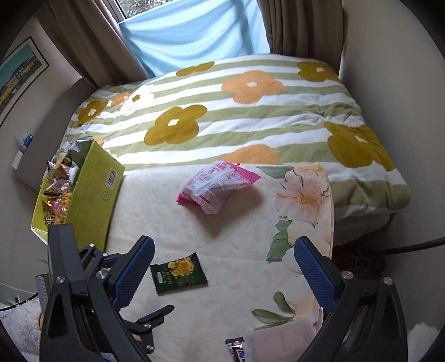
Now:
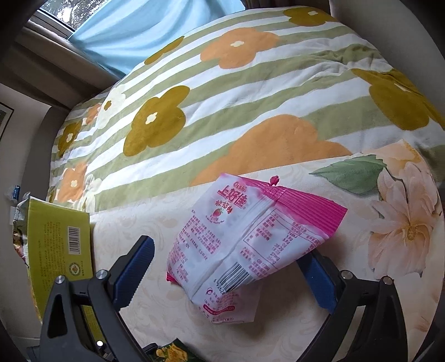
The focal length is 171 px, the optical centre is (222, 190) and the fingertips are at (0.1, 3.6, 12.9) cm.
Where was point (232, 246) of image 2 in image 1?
[216, 178]
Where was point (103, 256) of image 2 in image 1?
[129, 193]
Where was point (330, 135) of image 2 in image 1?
[286, 161]
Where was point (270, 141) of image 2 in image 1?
[248, 158]
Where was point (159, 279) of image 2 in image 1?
[171, 202]
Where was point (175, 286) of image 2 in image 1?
[180, 204]
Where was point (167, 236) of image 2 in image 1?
[183, 180]
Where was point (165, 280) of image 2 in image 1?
[175, 202]
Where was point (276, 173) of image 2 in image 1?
[241, 165]
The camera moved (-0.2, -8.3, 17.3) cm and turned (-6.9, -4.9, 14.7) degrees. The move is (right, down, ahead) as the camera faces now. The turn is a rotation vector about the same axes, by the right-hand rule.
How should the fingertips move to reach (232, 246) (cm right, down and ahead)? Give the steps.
Match in image 1: (216, 178)
Lens distortion: small
With the camera's turn undone = (216, 178) rotated by (6.9, 4.9, -14.7) degrees = (225, 157)
Parallax in y = 157 - 246 = -89 px
Pixels from centre = 157 - 190 = -33 px
Depth = (focal length * move down - pixels from centre * move ahead) / parallax = (171 * (-8.3) - (-33) * 17.3) / (-89) = (-1419.3 - (-570.9)) / (-89) = -848.4 / (-89) = 9.5 cm
Right of the camera = (x - centre x) * depth / focal length = (232 - 222) * 9.5 / 171 = 0.6 cm
Down from the camera = (y - centre y) * depth / focal length = (246 - 190) * 9.5 / 171 = 3.1 cm
Offset = (right, down, depth) - fingertips = (0.6, 3.1, 9.5) - (0.1, 3.6, 12.9) = (0.5, -0.5, -3.4) cm
Would closing now pinch that exact spot? maybe
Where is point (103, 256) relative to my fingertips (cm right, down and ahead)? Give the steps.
Match in image 1: (129, 193)
Lens distortion: too large to triangulate
Estimated depth: about 19.7 cm
Right of the camera: about -18.0 cm
Down from the camera: about 9.8 cm
Offset = (right, down, depth) - fingertips = (-18.0, 9.8, 19.7) - (0.1, 3.6, 12.9) = (-18.1, 6.2, 6.8) cm
Would closing now pinch that exact spot? no
